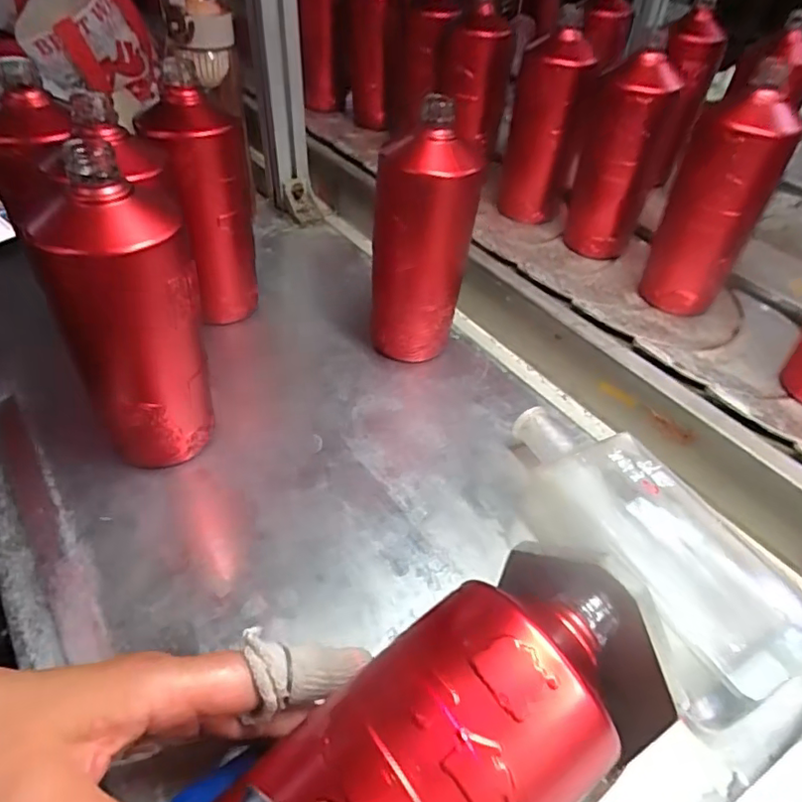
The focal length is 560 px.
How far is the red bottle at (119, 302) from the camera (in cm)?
37.9
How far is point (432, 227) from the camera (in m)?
0.45
